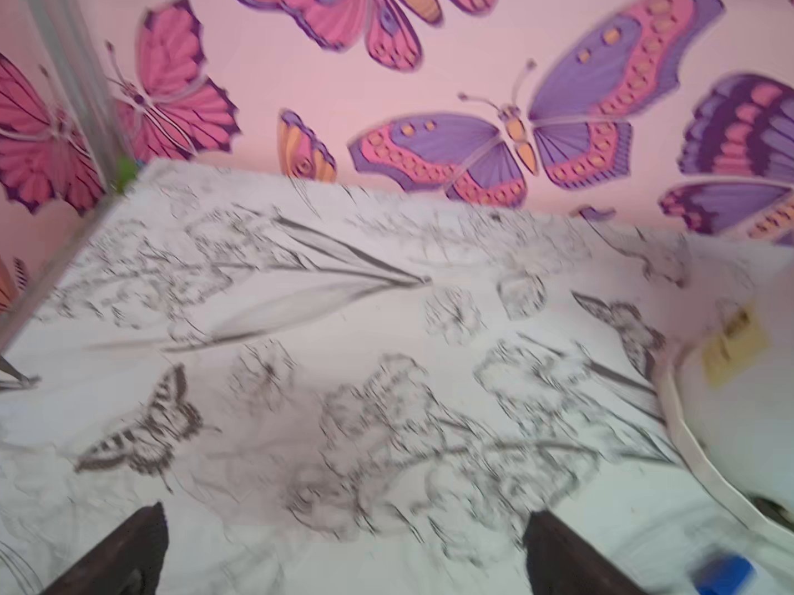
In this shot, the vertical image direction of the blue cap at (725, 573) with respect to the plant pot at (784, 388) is down.
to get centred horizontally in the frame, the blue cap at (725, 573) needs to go left.
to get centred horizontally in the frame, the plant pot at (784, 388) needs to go left.
